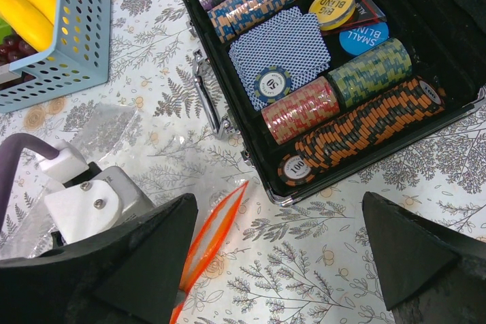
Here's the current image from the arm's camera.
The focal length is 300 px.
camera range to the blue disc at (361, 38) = 307mm.
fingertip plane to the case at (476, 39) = 159mm.
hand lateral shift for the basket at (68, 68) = Left: 259mm.
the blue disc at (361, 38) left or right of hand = Right.
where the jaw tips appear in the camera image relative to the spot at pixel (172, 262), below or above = Above.
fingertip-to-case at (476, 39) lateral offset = Right: 168mm.
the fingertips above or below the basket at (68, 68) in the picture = Below.
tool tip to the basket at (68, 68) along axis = 236mm.
